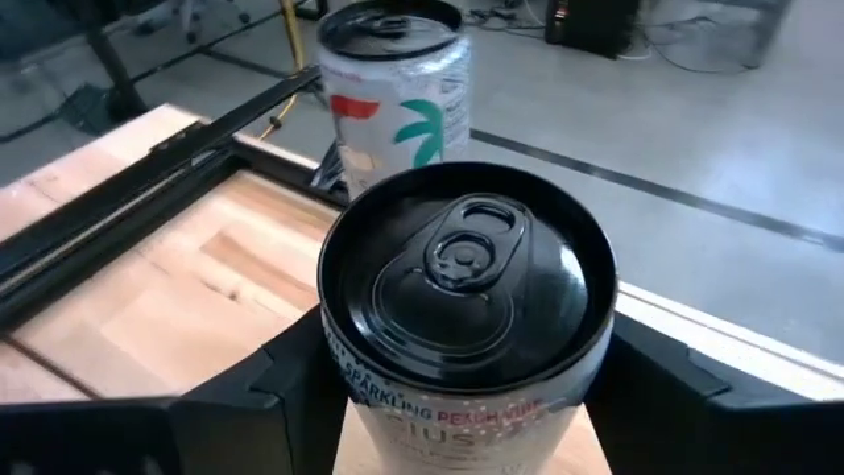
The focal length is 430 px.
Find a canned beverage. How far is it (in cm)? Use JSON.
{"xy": [393, 44], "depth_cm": 14.8}
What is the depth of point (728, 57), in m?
2.328
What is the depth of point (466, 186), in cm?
9.6
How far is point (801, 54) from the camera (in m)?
2.360
